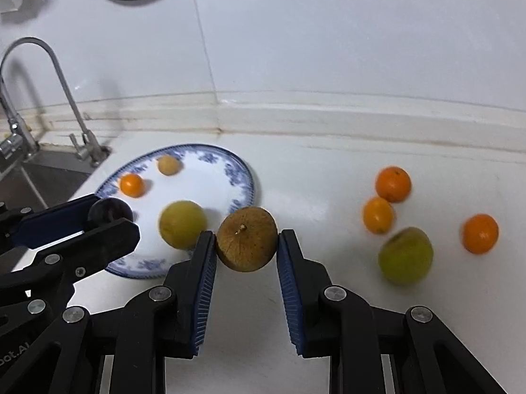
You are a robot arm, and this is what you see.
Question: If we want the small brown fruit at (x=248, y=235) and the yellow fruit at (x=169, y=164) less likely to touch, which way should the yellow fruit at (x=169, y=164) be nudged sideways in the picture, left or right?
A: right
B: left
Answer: B: left

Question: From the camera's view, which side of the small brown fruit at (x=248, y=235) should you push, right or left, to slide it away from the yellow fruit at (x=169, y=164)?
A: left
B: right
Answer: A: left

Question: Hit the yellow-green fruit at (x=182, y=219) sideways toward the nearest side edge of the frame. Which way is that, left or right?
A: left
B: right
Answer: A: left

